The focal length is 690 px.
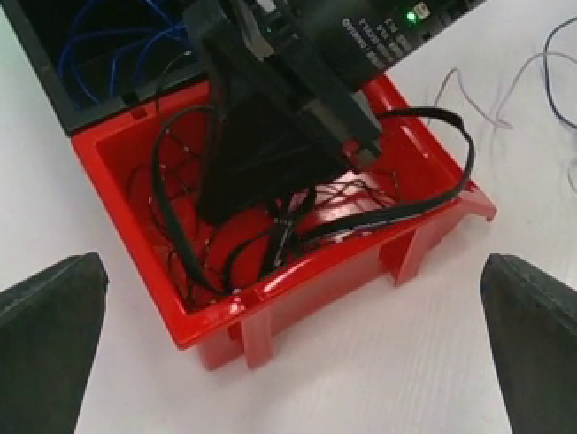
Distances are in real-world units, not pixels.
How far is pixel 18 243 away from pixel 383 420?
22.1 centimetres

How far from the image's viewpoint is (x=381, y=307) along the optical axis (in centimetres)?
37.4

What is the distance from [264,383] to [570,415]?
26.6 centimetres

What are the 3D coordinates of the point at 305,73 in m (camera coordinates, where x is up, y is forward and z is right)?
(0.055, 0.264, 0.007)

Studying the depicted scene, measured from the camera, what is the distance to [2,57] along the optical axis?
1.499 feet

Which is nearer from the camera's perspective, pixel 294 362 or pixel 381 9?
pixel 381 9

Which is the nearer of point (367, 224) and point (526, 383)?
point (526, 383)

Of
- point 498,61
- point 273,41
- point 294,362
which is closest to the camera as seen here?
point 273,41

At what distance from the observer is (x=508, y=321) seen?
0.13 m

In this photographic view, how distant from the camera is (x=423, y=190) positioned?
1.235 ft

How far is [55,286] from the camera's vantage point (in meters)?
0.13

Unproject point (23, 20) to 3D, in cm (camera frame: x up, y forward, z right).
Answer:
(10.4, 36.8, -14.0)

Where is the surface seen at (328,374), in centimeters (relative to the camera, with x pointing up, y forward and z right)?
(-8.0, 35.7, 2.1)

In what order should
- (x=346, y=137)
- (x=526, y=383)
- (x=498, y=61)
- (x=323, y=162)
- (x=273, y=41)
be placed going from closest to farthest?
1. (x=526, y=383)
2. (x=273, y=41)
3. (x=346, y=137)
4. (x=323, y=162)
5. (x=498, y=61)

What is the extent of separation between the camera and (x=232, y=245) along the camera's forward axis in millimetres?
388

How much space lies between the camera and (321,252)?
31.0 centimetres

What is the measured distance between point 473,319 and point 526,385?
0.842 ft

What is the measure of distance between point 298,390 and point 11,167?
8.49 inches

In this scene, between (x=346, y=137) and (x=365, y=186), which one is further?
(x=365, y=186)

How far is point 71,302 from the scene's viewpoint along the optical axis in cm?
13.5

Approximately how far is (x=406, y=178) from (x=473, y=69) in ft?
0.37

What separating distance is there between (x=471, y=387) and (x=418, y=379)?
0.089ft

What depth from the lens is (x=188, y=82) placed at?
0.35 meters
